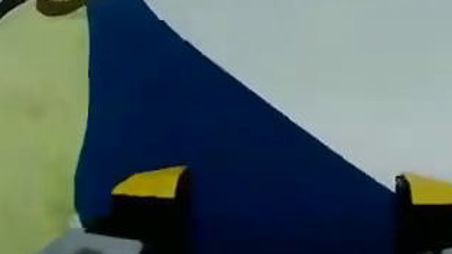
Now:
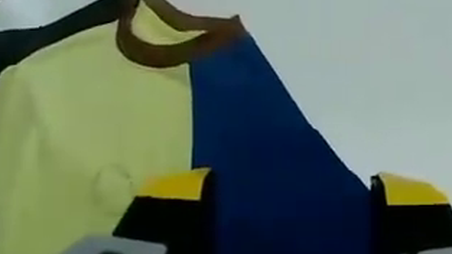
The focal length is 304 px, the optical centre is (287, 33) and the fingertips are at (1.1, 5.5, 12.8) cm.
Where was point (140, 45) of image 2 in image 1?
[55, 4]
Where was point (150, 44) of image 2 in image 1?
[61, 1]
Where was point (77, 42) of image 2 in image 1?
[8, 19]
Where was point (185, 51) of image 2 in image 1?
out of view
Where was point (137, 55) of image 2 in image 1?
[53, 11]
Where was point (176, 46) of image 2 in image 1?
out of view
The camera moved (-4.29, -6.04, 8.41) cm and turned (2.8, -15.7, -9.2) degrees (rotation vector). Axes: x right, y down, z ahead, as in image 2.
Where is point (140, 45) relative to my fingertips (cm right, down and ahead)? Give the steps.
In image 1: (55, 4)
Lens distortion: too large to triangulate
Depth ≈ 22.7 cm
Right of the camera ≈ -11.9 cm
Down from the camera ≈ 1.0 cm
From the fingertips = (right, down, depth) − fingertips = (-11.9, 1.0, 22.7) − (1.1, 5.5, 12.8) = (-13.0, -4.5, 9.9) cm
Between the fingers? no
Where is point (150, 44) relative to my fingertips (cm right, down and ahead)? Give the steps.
In image 1: (61, 1)
Lens distortion: too large to triangulate
Depth ≈ 22.6 cm
Right of the camera ≈ -10.9 cm
Down from the camera ≈ 0.8 cm
From the fingertips = (right, down, depth) − fingertips = (-10.9, 0.8, 22.6) − (1.1, 5.5, 12.8) = (-12.0, -4.7, 9.8) cm
Between the fingers? no
